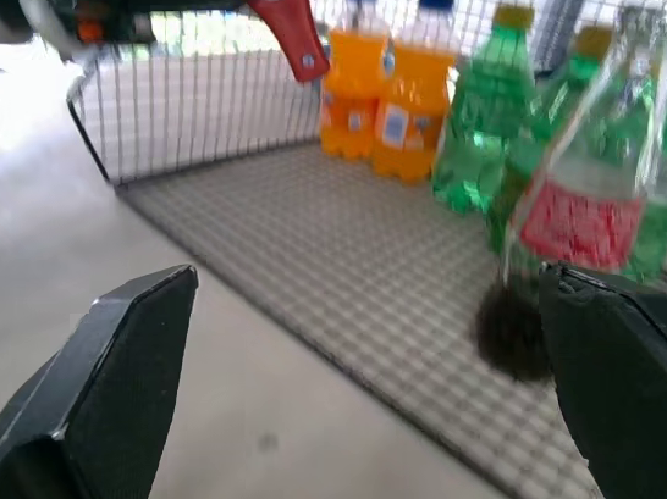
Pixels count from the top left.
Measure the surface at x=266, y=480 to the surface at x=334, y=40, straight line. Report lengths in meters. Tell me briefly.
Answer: Around 0.348 m, point to point.
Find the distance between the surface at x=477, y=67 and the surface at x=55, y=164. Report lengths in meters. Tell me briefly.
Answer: About 0.349 m.
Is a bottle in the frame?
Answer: Yep
